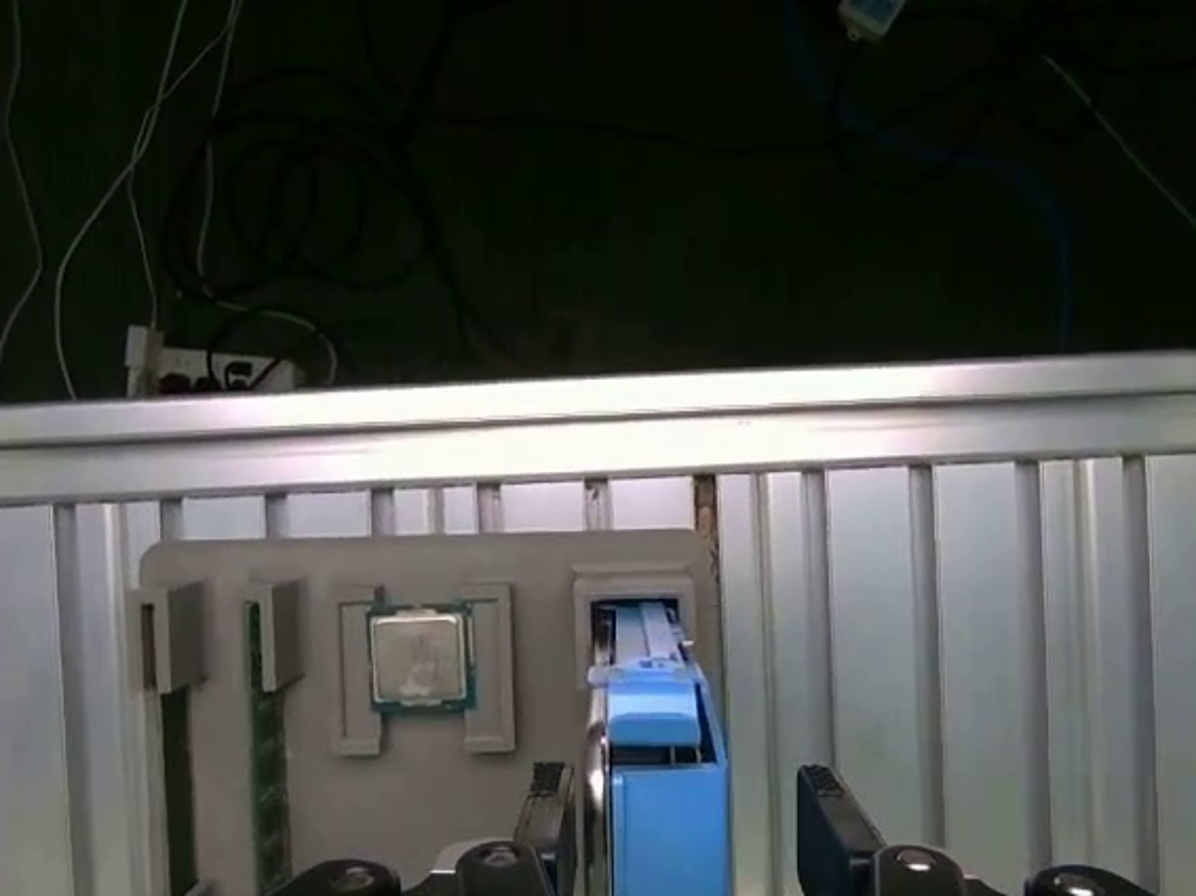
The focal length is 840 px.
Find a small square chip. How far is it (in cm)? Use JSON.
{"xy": [420, 658], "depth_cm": 28.9}
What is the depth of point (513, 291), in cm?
114.4
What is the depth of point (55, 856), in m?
0.31
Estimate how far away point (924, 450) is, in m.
0.31
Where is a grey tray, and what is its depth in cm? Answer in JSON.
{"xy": [530, 578], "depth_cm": 30.0}
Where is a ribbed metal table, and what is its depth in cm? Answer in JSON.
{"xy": [994, 663], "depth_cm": 31.0}
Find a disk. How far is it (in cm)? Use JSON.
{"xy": [661, 802], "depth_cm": 15.0}
